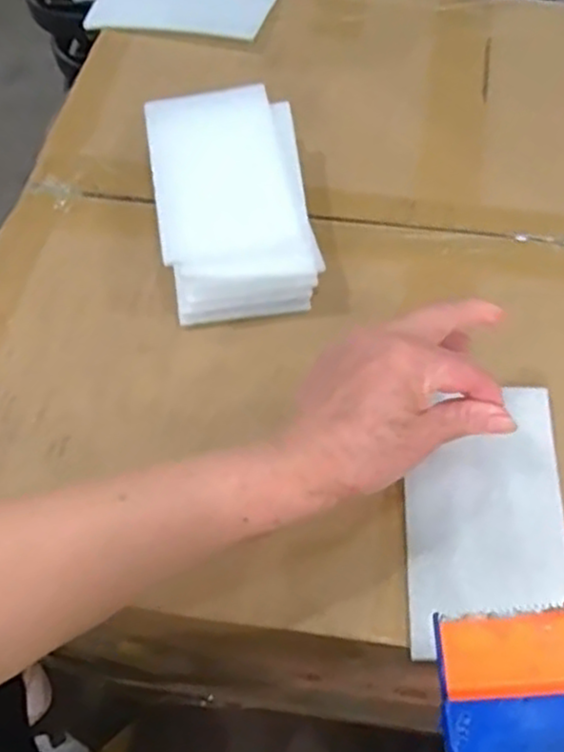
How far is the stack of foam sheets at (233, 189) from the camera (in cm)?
46.3
